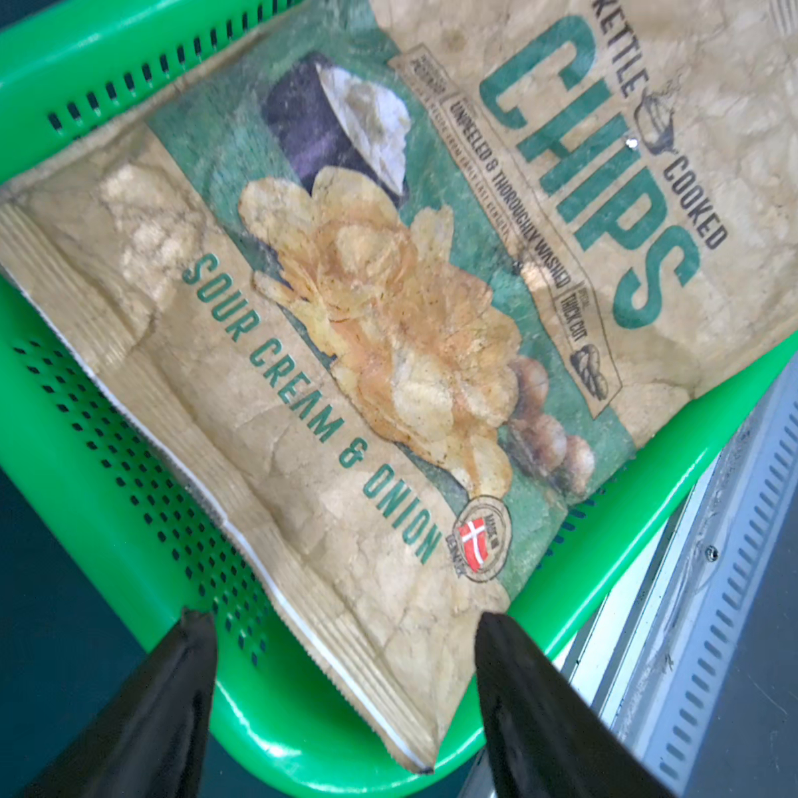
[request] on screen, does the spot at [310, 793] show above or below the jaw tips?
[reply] below
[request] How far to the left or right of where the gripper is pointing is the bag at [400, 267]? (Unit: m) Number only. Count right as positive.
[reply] 0.019
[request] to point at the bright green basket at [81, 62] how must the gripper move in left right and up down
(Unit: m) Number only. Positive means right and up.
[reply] -0.086, 0.111
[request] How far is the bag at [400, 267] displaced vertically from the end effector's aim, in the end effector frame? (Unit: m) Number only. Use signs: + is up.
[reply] 0.051
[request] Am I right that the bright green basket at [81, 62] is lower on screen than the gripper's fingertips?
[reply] no
